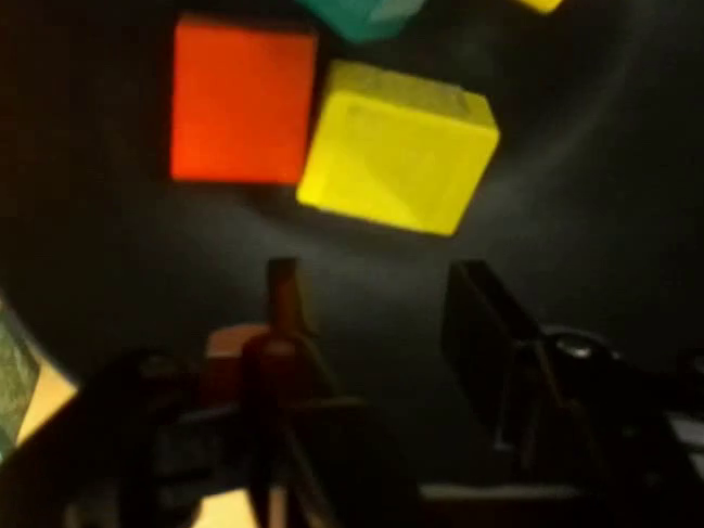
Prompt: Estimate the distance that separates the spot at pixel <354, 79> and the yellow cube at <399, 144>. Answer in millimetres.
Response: 16 mm.

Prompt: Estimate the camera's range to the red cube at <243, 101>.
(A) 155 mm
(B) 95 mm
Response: (A) 155 mm

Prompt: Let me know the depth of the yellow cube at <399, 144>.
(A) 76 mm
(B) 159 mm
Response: (B) 159 mm

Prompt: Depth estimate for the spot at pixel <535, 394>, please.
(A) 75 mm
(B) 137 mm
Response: (B) 137 mm

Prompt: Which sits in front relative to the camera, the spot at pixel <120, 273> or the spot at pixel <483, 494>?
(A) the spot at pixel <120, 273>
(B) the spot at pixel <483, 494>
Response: (B) the spot at pixel <483, 494>

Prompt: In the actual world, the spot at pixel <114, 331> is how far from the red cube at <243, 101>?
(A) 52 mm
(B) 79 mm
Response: (A) 52 mm

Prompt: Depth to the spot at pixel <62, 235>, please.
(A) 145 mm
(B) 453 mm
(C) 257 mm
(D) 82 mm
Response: (A) 145 mm

